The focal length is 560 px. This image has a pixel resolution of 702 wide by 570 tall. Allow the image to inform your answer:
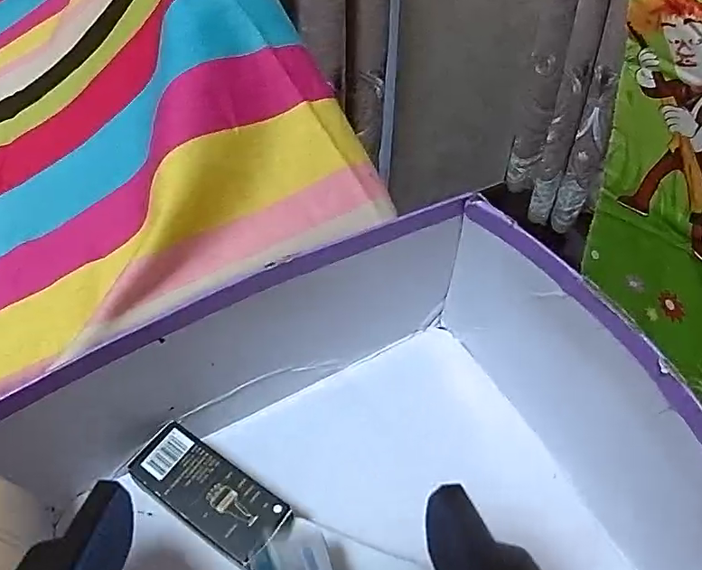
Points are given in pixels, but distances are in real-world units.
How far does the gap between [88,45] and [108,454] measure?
31.7cm

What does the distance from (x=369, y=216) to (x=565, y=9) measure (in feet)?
2.411

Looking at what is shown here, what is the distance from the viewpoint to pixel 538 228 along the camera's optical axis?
1.089 metres

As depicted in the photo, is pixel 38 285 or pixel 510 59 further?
pixel 510 59

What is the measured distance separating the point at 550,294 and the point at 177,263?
0.181 meters

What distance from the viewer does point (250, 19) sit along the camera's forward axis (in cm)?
29.1

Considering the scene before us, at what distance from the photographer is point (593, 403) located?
270 mm

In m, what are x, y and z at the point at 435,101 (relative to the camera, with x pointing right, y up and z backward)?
(0.140, 0.294, -0.855)

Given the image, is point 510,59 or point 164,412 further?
point 510,59

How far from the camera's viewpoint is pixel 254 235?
0.260 meters

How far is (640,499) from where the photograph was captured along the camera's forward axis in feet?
0.820

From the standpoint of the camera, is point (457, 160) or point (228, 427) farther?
point (457, 160)

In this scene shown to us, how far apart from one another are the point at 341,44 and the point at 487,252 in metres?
0.467

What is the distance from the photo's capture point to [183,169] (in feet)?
0.792

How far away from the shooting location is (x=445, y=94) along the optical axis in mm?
856

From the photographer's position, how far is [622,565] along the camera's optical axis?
262 mm

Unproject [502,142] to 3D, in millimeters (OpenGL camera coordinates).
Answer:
(293, 275, -1018)

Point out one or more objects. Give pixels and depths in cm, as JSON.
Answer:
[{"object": "dark carton", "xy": [210, 491], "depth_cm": 25.0}, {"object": "open cardboard box", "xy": [679, 397], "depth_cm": 21.7}]
